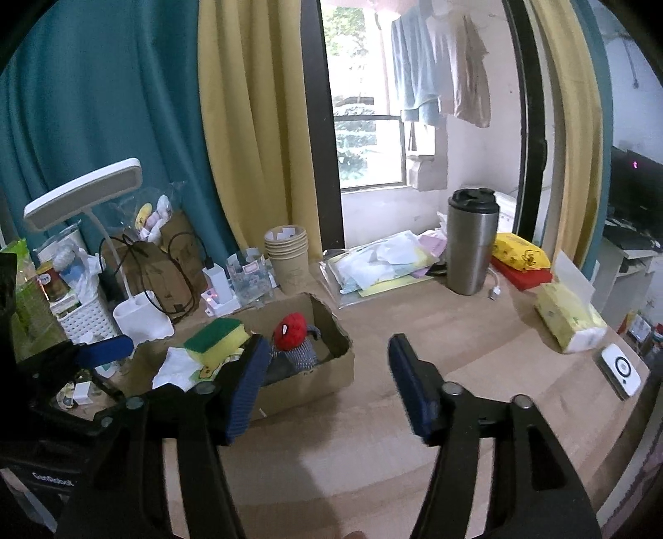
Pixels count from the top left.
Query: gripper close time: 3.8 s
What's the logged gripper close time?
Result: 3.8 s
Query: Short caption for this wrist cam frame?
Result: Robot gripper over a cluttered wooden desk
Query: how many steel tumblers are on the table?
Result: One
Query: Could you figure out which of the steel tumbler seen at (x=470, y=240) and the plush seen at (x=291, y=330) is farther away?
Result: Between the steel tumbler seen at (x=470, y=240) and the plush seen at (x=291, y=330), the one lying at greater depth is the steel tumbler.
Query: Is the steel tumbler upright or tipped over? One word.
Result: Upright
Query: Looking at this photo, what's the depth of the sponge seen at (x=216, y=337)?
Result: Seen from the camera, the sponge seen at (x=216, y=337) lies at a depth of 25.4 cm.
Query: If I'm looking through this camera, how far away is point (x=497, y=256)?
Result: Point (x=497, y=256) has a depth from the camera of 44.0 cm.
